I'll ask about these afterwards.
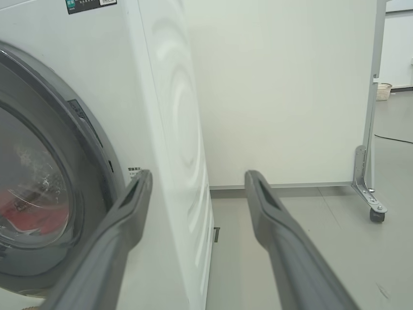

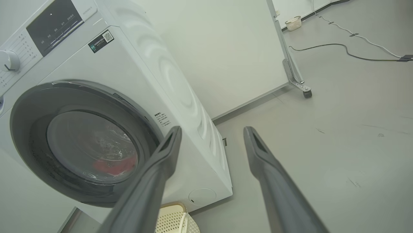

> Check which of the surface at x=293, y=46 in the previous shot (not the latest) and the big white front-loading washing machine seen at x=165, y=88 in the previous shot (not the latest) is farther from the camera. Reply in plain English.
Farther: the surface at x=293, y=46 in the previous shot (not the latest)
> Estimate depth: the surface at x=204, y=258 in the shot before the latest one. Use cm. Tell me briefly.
Maybe 59.4cm.
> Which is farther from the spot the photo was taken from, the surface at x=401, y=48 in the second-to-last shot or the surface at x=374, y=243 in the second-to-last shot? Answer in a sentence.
I'd go with the surface at x=401, y=48 in the second-to-last shot.
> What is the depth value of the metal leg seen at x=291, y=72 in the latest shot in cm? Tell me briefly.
About 94.0cm from the camera.
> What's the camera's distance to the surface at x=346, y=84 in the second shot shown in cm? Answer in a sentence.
Its depth is about 77.9cm.
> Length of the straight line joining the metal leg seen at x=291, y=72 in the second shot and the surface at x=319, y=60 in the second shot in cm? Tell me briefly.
Around 37.3cm.
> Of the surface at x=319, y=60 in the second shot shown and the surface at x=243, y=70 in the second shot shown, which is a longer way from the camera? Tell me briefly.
Probably the surface at x=319, y=60 in the second shot shown.
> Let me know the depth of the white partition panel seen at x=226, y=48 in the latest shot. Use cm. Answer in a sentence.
The camera is 87.2cm from the white partition panel seen at x=226, y=48 in the latest shot.
